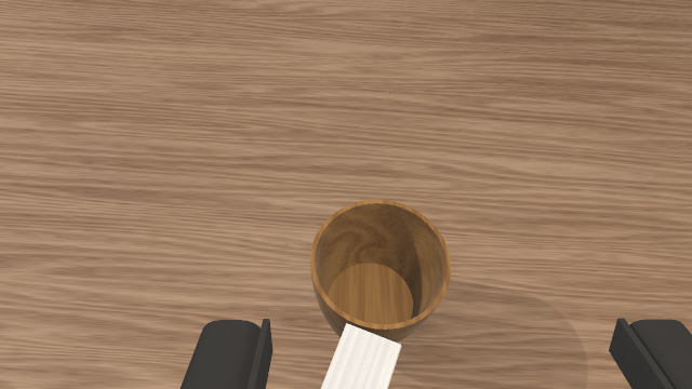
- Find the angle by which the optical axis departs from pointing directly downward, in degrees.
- 32 degrees
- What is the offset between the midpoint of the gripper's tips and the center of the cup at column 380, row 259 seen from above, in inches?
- 2.9 inches
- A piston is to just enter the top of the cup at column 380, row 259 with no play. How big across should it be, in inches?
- 2.6 inches
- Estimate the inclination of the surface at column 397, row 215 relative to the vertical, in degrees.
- 2 degrees
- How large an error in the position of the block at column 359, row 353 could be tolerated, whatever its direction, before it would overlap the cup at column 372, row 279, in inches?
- 0.2 inches
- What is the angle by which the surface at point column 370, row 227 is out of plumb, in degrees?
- 6 degrees
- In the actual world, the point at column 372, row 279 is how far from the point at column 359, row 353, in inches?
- 3.8 inches
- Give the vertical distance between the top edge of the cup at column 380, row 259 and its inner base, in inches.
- 2.3 inches
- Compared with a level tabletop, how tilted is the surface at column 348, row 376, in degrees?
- 0 degrees
